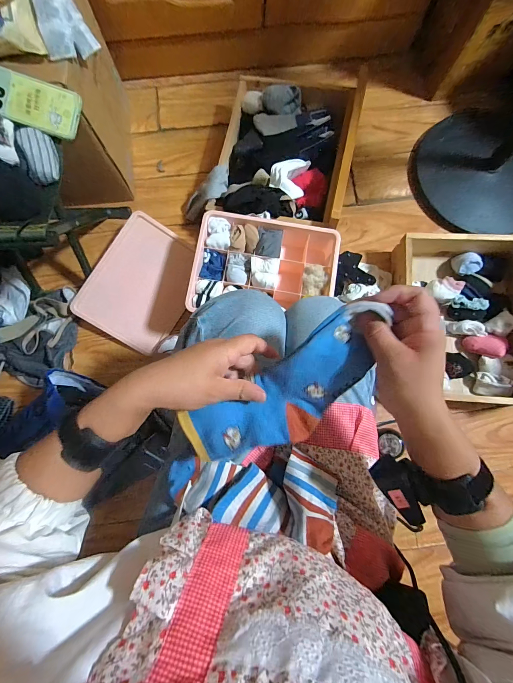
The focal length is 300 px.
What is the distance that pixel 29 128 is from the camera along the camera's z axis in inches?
19.94

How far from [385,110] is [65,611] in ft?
4.027

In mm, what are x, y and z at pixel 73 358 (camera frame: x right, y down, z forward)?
(-462, 43, 766)

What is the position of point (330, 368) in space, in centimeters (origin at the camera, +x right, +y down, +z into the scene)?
(7.3, 2.7, 29.8)

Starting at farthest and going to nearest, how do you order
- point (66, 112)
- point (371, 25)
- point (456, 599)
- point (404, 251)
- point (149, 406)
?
point (371, 25), point (404, 251), point (66, 112), point (456, 599), point (149, 406)

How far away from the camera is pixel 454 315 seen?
76.6 centimetres

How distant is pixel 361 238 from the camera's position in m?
0.837

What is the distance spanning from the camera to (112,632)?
208 mm

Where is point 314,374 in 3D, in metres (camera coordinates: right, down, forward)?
(0.058, 0.033, 0.301)

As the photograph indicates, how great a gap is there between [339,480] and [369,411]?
0.098 m

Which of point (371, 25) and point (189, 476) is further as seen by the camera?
point (371, 25)

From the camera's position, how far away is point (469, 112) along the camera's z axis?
842mm

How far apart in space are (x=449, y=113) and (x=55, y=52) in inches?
38.81

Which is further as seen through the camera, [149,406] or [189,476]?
[189,476]

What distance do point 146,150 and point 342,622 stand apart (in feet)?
3.437

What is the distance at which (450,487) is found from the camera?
0.895 ft

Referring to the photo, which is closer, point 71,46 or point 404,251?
point 71,46

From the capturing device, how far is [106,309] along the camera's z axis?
0.751 metres

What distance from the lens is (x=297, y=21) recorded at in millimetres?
809

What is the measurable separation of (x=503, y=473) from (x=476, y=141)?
90.2cm

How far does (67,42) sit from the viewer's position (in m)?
0.507

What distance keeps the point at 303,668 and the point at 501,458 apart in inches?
33.59

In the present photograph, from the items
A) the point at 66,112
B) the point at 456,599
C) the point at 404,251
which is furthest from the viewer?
the point at 404,251
